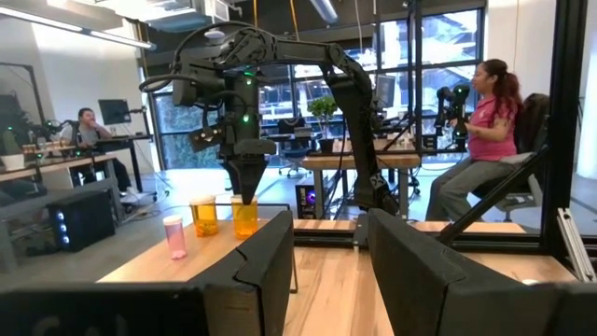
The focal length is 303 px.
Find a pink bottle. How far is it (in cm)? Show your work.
Location: (174, 236)
Edge pixels: (172, 215), (177, 259)
Size in pixels = √((177 - 172)² + (259 - 215)²) = 44 px
Physical size ≈ 6.7 cm
Depth = focal length × physical size / size in pixels = 303 × 6.7 / 44 = 46.1 cm
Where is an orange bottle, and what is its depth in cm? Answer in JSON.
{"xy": [244, 217], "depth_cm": 49.7}
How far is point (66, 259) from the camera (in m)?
2.687
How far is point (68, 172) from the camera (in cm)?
321.4
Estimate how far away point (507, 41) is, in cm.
343.5
